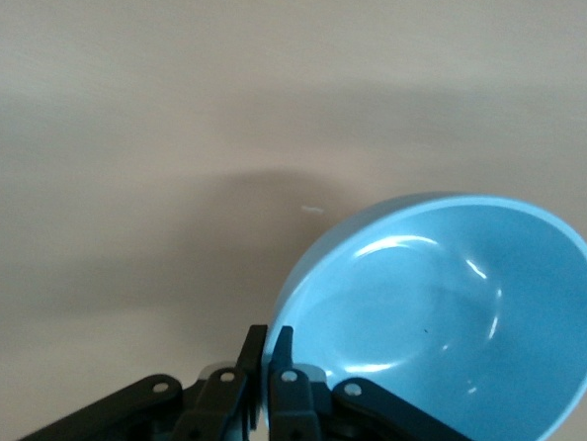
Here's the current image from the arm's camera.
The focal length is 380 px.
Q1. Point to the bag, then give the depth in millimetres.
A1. I can't tell, because I don't see any bag.

Q2. How far off is point column 177, row 22 from whoever took this picture?
A2. Around 187 mm.

Q3. Point to the bowl.
A3. column 459, row 312

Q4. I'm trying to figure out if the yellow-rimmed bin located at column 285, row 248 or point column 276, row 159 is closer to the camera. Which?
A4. The camera can't see the yellow-rimmed bin from here.

